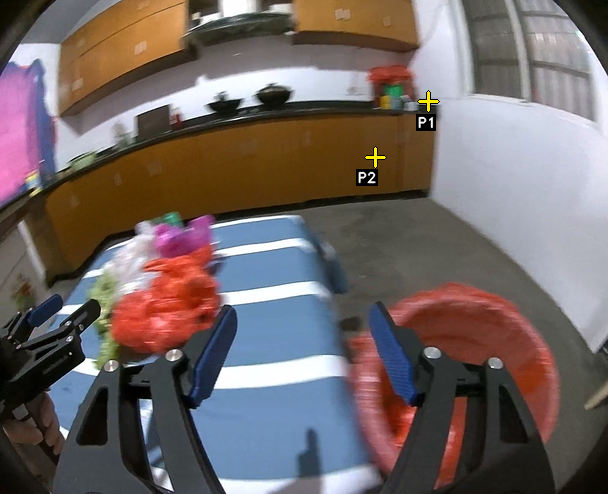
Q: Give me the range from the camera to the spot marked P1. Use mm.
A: 1568 millimetres
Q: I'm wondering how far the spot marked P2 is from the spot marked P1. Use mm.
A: 821 millimetres
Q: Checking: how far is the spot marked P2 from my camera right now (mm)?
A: 1697 millimetres
